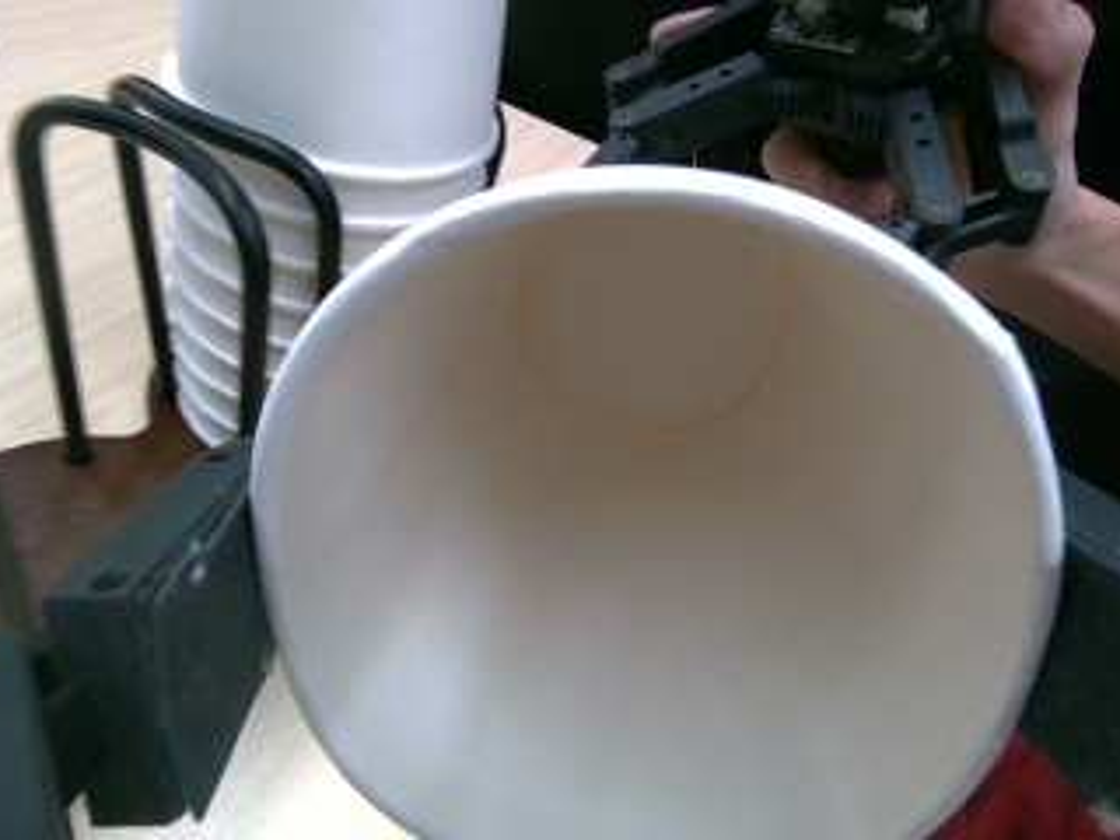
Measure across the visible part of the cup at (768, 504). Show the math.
Real size ~ 7.4 cm
Opposite edges: (253, 504), (1055, 504)
Size in pixels = 1055 - 253 = 802 px
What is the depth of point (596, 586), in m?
0.113
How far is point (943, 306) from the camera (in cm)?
6.2
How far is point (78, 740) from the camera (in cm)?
6.1
